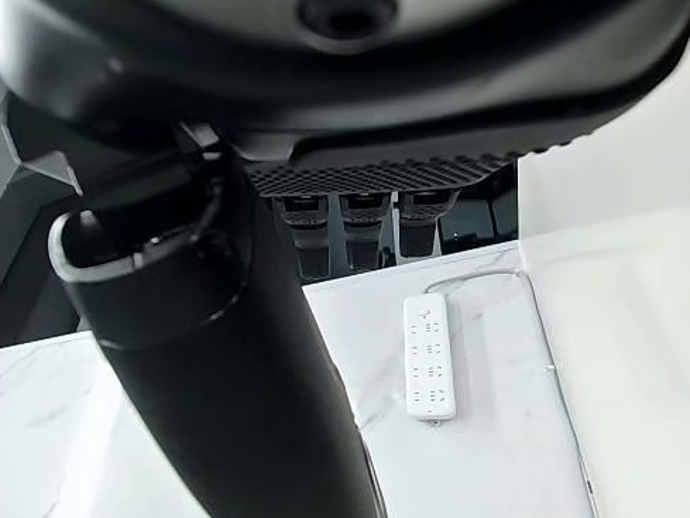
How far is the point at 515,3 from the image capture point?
4.6 centimetres

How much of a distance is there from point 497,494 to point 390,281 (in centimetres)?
39.2

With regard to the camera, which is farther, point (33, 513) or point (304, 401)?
point (33, 513)

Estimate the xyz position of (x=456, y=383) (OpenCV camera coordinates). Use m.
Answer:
(0.170, 0.192, 0.654)

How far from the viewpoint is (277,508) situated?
0.072 metres

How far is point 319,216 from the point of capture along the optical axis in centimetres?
14.8

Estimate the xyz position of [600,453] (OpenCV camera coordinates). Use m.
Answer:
(0.271, 0.209, 0.463)

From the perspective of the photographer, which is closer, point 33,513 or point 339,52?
point 339,52

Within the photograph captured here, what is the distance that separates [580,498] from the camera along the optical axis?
51.9 cm

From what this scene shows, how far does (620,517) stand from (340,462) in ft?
1.666

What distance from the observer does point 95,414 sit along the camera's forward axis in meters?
0.802

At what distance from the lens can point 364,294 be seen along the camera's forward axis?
0.820 m

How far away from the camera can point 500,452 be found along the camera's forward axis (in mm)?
578

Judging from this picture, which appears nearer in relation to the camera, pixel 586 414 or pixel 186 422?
pixel 186 422

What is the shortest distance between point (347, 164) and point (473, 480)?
0.616 m

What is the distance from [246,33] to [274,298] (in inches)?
1.33

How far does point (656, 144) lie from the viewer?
0.275 metres
